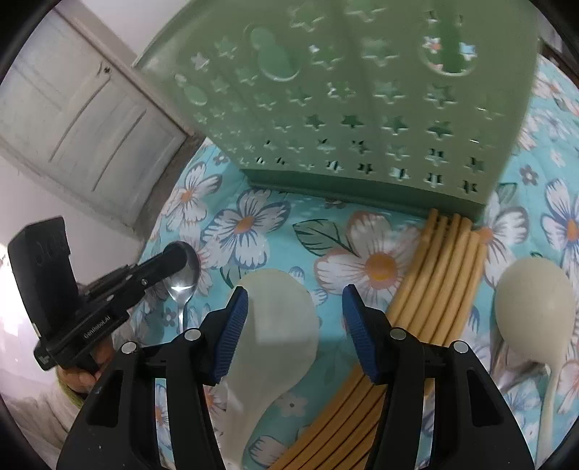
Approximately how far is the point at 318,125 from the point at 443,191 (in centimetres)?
6.9

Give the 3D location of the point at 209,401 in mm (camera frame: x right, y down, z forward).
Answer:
(-62, 118, 119)

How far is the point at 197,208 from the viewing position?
186mm

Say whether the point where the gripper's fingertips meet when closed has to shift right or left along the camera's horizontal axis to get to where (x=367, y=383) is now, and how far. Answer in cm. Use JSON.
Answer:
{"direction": "right", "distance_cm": 3.4}

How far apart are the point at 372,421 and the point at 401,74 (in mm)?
146

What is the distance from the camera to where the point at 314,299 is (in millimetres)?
119

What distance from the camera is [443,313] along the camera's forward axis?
0.283 ft

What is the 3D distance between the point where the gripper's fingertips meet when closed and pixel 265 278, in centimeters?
2.4

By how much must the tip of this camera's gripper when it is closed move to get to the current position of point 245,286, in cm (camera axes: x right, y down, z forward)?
(-3.4, -0.5, 1.0)

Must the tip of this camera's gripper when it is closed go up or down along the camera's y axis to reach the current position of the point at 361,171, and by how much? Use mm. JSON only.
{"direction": "up", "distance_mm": 71}

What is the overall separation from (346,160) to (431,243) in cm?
6.3

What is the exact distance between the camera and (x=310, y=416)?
0.302ft

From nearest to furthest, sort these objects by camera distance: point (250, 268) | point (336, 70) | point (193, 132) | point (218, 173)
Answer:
point (336, 70)
point (250, 268)
point (218, 173)
point (193, 132)

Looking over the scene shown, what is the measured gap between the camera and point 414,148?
0.08 meters

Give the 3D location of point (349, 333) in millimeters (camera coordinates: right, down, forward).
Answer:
(27, 49, 104)

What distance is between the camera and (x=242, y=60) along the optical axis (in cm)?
6.6

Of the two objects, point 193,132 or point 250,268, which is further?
point 193,132

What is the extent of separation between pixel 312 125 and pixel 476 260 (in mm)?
106

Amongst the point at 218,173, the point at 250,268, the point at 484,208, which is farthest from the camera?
the point at 218,173

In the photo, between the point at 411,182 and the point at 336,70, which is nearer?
the point at 336,70

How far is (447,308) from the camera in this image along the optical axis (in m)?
0.09

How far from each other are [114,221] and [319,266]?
1.52 meters

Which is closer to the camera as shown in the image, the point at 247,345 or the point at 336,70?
the point at 336,70

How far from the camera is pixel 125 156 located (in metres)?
1.05

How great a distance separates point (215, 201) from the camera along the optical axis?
18.3cm

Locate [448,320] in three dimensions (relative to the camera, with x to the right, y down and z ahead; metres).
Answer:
(0.073, 0.040, 0.083)

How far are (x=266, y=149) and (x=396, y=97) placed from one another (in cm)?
8.6
